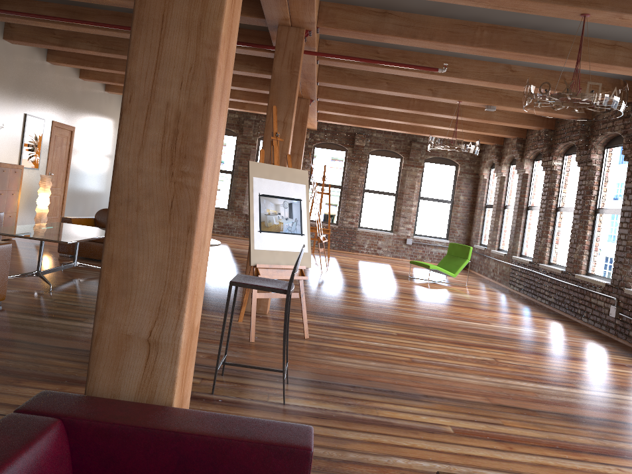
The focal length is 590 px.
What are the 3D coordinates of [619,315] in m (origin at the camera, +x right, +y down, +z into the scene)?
(3.97, 1.03, 7.75)

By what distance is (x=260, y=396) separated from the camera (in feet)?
12.5

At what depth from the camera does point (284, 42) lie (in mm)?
6157

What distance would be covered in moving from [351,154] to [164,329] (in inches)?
542

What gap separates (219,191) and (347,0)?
10152 mm

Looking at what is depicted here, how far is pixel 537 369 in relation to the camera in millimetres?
5531

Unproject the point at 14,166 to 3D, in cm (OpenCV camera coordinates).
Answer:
(-475, -112, 921)

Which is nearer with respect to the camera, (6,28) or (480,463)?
(480,463)

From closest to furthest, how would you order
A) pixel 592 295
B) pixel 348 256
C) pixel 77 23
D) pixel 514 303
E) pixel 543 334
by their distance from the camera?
pixel 77 23
pixel 543 334
pixel 592 295
pixel 514 303
pixel 348 256

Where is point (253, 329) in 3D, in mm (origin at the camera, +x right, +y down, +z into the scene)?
(-541, 804, 5136)

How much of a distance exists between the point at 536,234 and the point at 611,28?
222 inches

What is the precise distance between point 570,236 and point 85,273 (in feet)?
24.0

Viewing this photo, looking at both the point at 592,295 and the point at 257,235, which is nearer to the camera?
the point at 257,235

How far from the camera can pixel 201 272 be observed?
2.06 m

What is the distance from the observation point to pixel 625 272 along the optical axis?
7.76m

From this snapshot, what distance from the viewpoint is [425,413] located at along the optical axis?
3911mm

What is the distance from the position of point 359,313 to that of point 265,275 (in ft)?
7.08

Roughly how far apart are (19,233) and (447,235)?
1173 cm

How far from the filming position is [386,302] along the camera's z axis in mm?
8244

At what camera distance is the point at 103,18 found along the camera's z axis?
7.58m

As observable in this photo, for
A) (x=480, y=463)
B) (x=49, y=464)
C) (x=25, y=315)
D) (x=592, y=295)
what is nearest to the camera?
(x=49, y=464)

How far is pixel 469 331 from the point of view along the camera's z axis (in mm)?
6929

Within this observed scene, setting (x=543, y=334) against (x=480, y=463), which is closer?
(x=480, y=463)
